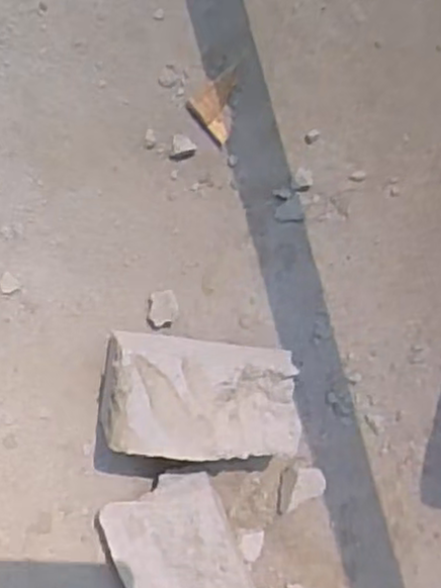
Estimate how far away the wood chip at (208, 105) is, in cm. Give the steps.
Edges: (232, 64), (222, 146)
Actual size ≈ 5.9 cm
Size in pixels = sqrt((232 - 222)^2 + (146 - 64)^2) = 83 px
Focal length ≈ 750 px
Depth = focal length * actual size / size in pixels = 750 * 5.9 / 83 = 53.3 cm
